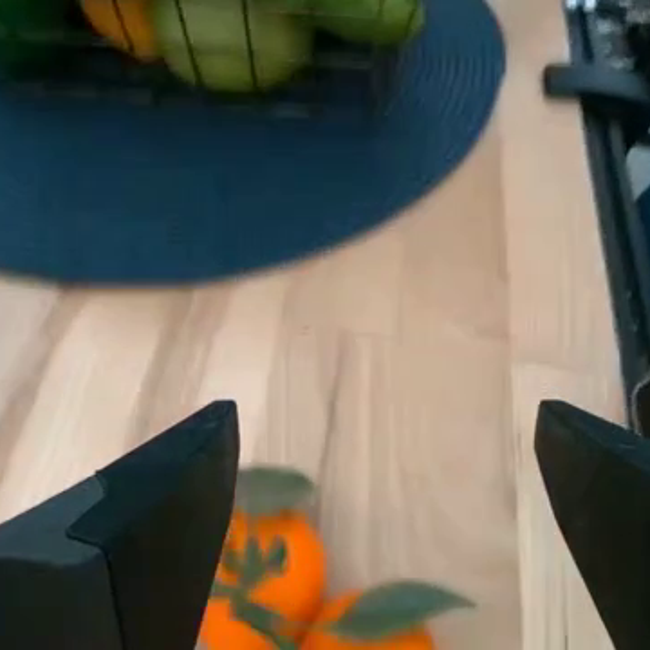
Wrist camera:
Query: In the wrist view, how should the gripper be shifted to sit in line with the basket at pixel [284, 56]? Tell me briefly.
Result: You'd go 3.1 centimeters left and 8.3 centimeters up.
